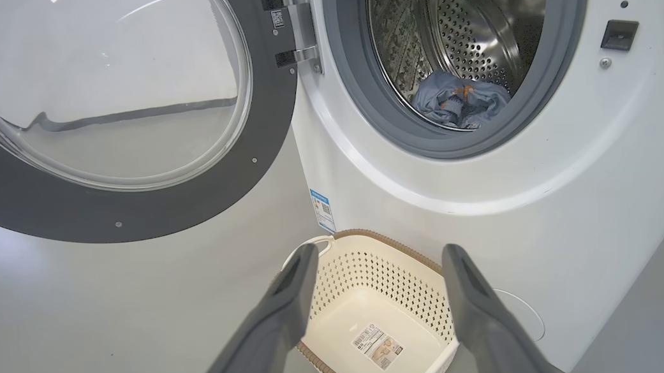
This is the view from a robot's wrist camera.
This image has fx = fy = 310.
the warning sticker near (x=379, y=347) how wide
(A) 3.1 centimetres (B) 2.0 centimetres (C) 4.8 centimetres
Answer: C
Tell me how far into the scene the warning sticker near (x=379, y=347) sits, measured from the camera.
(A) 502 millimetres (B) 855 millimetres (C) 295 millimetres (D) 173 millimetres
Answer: A
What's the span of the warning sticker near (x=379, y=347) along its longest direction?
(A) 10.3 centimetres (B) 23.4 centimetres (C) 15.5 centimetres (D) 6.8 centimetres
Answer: D
